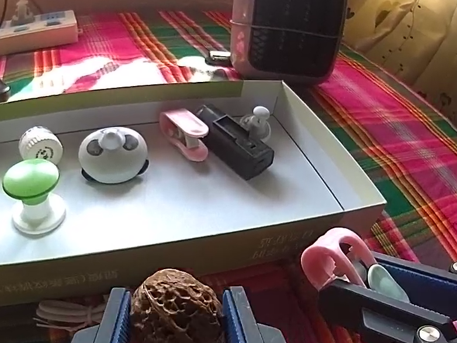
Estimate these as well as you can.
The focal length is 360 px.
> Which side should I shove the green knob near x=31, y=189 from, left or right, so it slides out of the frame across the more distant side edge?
left
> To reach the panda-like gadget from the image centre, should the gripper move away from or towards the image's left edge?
towards
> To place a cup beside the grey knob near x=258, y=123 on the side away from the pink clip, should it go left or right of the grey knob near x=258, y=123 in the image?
right
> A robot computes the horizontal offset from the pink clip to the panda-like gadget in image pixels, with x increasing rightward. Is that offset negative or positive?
negative
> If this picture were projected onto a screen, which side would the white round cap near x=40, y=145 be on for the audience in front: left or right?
left
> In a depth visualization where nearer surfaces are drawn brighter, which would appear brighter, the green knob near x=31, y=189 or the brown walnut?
the brown walnut
